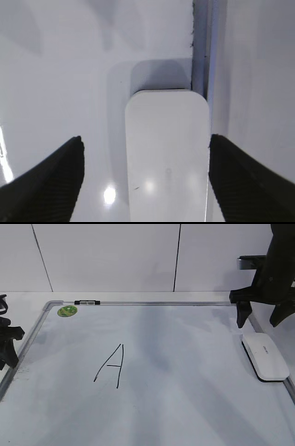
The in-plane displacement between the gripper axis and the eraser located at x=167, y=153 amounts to 2 centimeters right and 4 centimeters down.
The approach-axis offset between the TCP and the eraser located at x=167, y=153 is 4 centimeters.
